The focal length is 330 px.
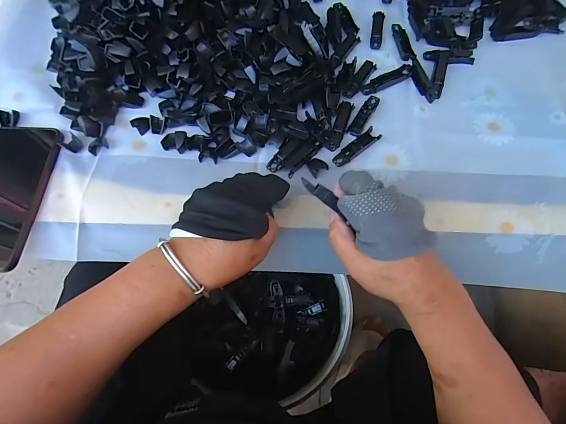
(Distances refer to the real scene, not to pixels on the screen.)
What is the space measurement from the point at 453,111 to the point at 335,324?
35.9 cm

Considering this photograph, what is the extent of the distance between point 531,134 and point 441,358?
292mm

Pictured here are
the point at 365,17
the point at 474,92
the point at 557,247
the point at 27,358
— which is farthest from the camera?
the point at 365,17

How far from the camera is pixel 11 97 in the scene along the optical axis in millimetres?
427

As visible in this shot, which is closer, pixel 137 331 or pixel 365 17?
pixel 137 331

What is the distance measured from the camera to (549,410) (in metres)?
0.400

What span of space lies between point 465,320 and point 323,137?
234 mm

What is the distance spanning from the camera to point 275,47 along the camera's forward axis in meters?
0.423

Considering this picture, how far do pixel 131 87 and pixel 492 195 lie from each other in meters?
0.441

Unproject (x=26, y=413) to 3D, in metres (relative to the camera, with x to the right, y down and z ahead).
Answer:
(-0.169, 0.134, 0.233)

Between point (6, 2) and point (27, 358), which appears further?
point (6, 2)

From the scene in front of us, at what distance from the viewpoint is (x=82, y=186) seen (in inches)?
14.85

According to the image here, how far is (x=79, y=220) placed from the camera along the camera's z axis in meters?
0.367

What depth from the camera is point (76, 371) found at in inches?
9.59

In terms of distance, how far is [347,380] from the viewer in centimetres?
43.8

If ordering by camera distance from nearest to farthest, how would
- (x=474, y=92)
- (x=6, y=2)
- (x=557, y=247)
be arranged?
(x=557, y=247) < (x=474, y=92) < (x=6, y=2)

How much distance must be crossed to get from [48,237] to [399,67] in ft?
1.474

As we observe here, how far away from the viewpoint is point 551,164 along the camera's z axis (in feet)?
1.169

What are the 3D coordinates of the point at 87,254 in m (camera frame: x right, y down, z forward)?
(-0.208, 0.046, 0.372)

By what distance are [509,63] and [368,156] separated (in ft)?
0.803

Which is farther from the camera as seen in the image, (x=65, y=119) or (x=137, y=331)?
(x=65, y=119)

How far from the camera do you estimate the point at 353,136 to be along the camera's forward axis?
1.257ft

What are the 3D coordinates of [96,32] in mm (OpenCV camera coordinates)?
(-226, -218, 423)
